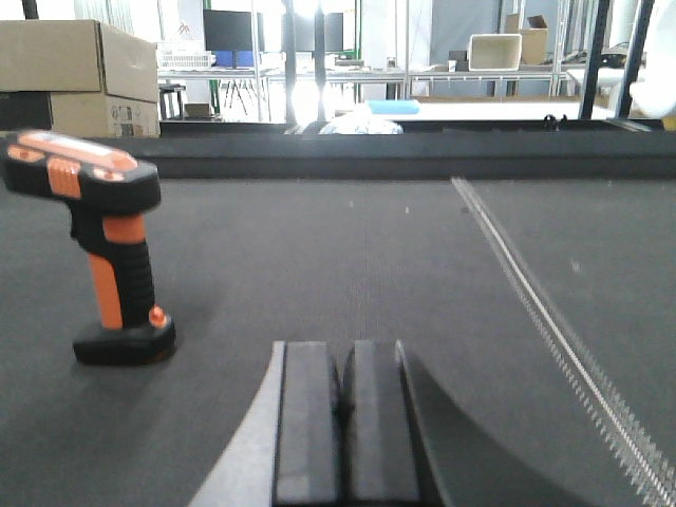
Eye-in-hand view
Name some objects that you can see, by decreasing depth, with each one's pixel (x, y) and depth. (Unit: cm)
1. brown cardboard box: [83, 114], 103.5 cm
2. brown cardboard box: [37, 55], 99.4 cm
3. orange and black cordless drill: [106, 191], 36.4 cm

